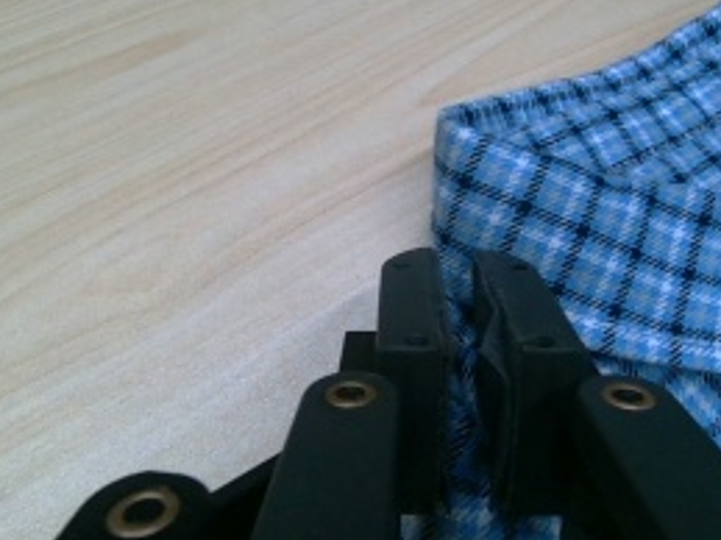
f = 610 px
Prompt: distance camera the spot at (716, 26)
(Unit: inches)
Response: Roughly 5.5 in from the viewpoint.

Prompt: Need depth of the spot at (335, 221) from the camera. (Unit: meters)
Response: That's 0.131 m.

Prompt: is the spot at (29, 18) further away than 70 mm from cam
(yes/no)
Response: yes

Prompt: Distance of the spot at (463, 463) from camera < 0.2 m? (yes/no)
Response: yes

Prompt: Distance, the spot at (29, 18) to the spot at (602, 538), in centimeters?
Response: 18.9 cm or so.

